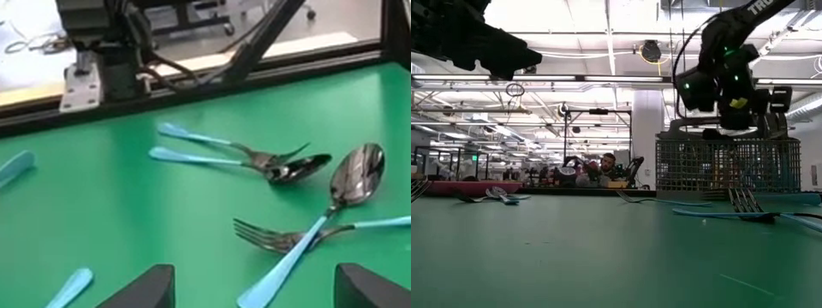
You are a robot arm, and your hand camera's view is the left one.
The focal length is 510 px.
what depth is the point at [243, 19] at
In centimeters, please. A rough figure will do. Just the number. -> 380
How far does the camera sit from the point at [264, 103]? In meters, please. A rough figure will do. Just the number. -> 0.62
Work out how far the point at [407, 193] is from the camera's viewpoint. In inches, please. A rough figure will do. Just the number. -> 17
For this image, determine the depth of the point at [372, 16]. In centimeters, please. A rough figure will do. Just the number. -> 337
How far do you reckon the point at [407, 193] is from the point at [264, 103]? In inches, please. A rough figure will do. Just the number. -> 9
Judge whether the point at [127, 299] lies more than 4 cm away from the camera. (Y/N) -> Y
